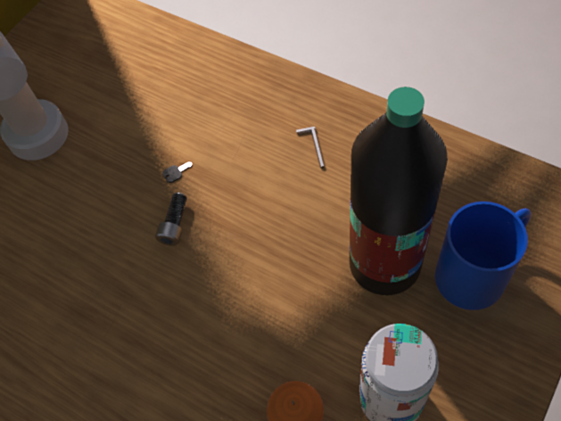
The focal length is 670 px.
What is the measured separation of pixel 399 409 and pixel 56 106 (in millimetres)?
621

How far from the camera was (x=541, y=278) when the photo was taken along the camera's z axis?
78.6 centimetres

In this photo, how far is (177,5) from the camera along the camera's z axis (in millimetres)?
2003

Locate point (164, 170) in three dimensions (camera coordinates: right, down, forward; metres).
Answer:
(-0.156, -0.054, 0.903)

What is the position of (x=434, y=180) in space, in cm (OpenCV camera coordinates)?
(13.8, -2.7, 59.2)

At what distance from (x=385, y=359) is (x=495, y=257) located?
26.5 centimetres

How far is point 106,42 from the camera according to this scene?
3.390 ft

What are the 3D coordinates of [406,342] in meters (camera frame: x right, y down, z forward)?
(0.115, 0.121, 0.608)

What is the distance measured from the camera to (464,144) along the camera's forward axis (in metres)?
0.888

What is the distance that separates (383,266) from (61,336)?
393 millimetres

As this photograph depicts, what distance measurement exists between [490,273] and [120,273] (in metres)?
0.443

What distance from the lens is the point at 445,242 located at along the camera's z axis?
71.6cm

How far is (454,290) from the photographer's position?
29.50 inches

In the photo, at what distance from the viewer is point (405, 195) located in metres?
0.590

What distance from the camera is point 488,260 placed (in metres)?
0.799

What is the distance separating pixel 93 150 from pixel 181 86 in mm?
157

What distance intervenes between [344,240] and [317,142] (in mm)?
151

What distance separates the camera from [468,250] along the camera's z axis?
808mm
